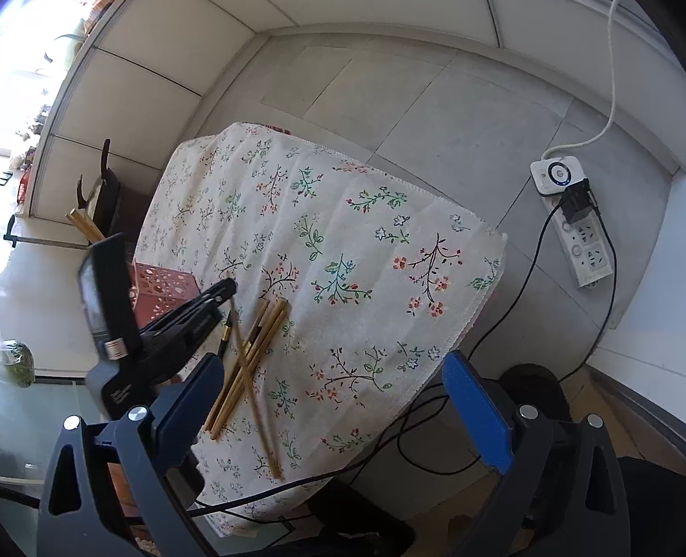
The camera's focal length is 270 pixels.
**Need depth of the black chair located at (107, 190) from the camera.**
The black chair located at (107, 190) sits about 69.7 cm away.

**Say the depth of the surface at (271, 98).**
77.6 cm from the camera.

**For this image, is the surface at (493, 218) less than 70 cm away from the camera? Reply YES or NO.**
YES.

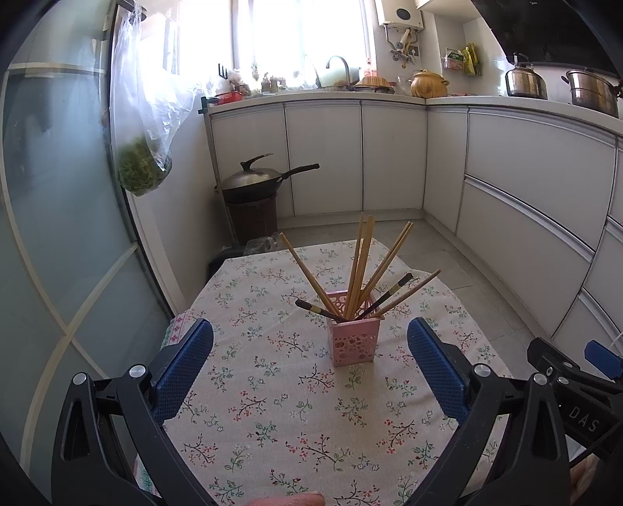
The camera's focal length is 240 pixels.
**Need depth of the surface at (336, 215) from the camera.**
The surface at (336, 215) sits about 140.3 cm away.

**Say the depth of the pink perforated holder located at (353, 343).**
33.1 cm from the camera.

**For this image, is the tabletop located at (273, 409) less than 10 cm away from the camera? Reply YES or NO.**
NO.

